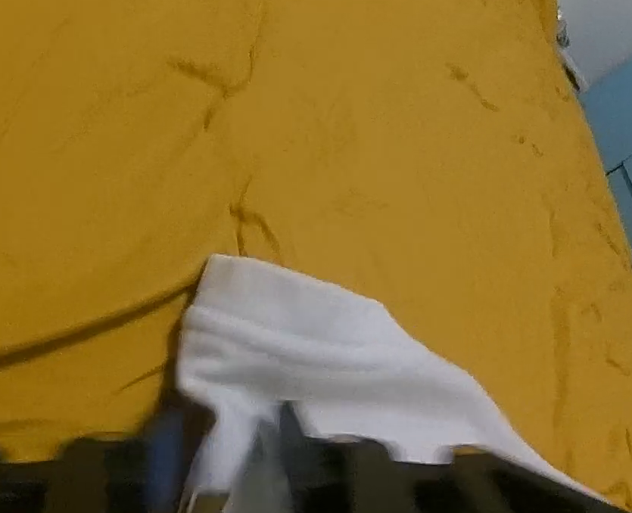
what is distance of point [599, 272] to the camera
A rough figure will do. 43 centimetres
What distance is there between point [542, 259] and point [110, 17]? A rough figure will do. 27 centimetres
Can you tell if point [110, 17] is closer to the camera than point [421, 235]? Yes
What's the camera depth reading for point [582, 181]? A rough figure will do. 52 centimetres
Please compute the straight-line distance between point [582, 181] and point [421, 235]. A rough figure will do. 37 centimetres
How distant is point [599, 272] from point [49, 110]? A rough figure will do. 42 centimetres
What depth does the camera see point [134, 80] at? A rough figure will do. 17 centimetres
